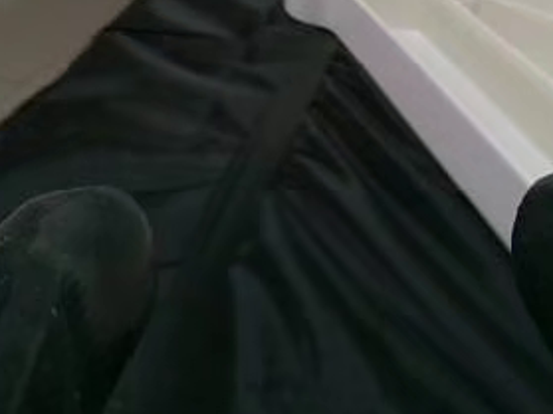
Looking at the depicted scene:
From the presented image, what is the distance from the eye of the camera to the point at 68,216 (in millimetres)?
86

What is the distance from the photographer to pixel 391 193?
0.333 metres

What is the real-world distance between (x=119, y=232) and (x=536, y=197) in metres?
0.049

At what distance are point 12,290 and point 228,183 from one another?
268 mm

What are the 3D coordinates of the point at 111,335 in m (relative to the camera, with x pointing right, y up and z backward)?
(-0.017, -0.013, -0.085)

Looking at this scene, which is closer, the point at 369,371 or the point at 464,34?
the point at 369,371

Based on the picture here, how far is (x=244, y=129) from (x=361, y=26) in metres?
0.096

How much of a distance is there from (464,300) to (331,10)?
222mm

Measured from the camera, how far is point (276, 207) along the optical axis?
325 mm

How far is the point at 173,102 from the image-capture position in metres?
0.393

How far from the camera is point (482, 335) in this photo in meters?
0.273

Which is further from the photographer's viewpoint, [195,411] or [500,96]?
[500,96]

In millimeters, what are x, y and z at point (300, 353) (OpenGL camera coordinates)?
(7, -47, -263)

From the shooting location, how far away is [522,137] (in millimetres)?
345

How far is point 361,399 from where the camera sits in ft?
0.823

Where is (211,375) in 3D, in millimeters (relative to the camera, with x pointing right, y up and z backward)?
(-21, -52, -253)

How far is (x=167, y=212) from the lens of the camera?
320 mm

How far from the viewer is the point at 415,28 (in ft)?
1.406

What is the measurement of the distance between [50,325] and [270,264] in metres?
0.230

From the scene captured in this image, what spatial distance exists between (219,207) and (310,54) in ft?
0.483

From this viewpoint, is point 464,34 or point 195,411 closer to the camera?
point 195,411
